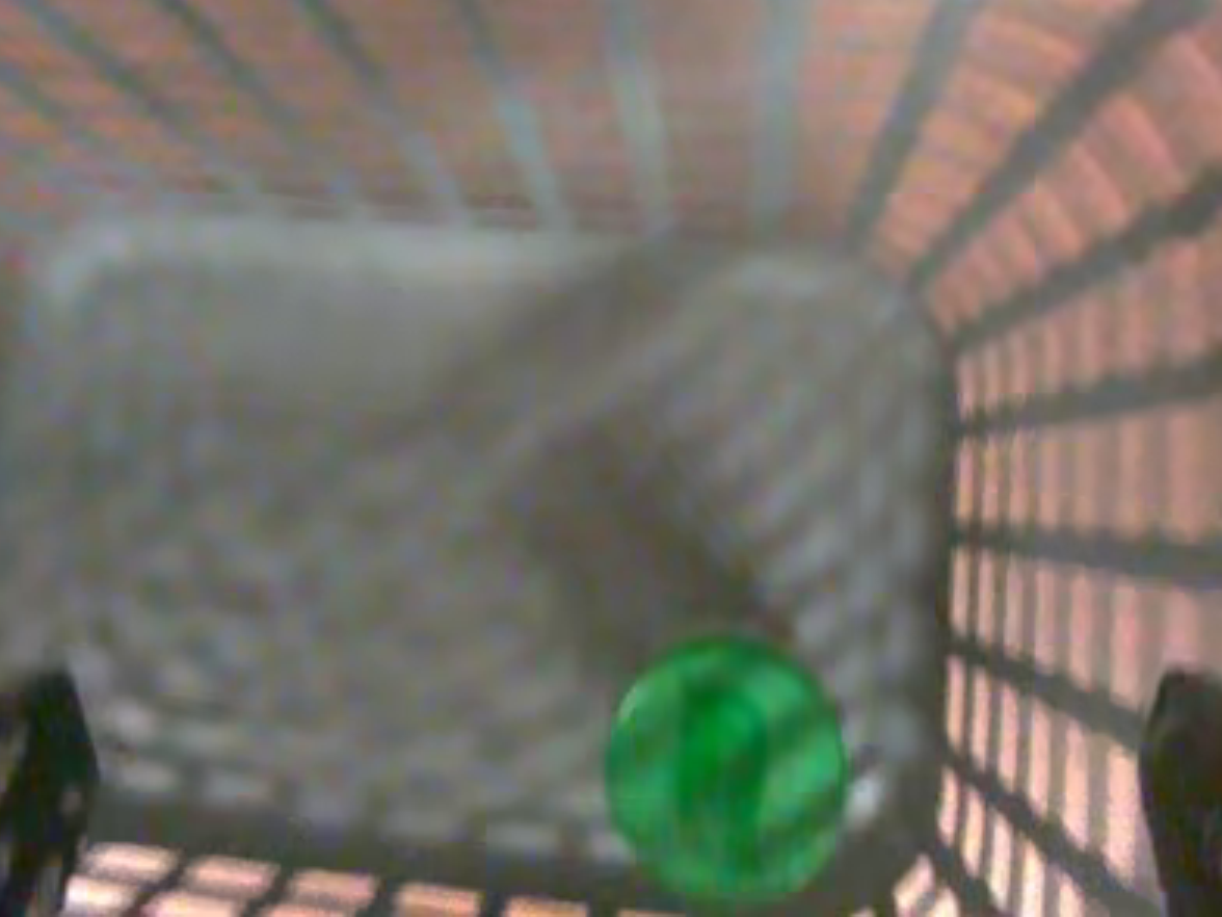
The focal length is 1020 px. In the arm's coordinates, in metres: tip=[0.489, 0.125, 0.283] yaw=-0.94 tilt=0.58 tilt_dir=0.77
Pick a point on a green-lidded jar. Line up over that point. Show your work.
Green-lidded jar: at (731, 762)
Spot straight below the gripper: (698, 563)
Gap right in the image ≈ 0.010 m
Gap up in the image ≈ -0.046 m
Image right, in the arm's axes = (cos(yaw), sin(yaw)) = (cos(-0.94), sin(-0.94)) = (0.590, -0.808)
Image up, in the arm's axes = (-sin(yaw), cos(yaw)) = (0.808, 0.590)
Move = gap right * image right + gap up * image up = 0.010 * (0.590, -0.808) + (-0.046) * (0.808, 0.590) = (-0.031, -0.035) m
New position = tip + move = (0.489, 0.125) + (-0.031, -0.035) = (0.458, 0.090) m
Distance to move = sqrt((-0.031)^2 + (-0.035)^2) = 0.047 m
Lined up to begin with (within 0.02 m)? 0.047 >= 0.02, so no
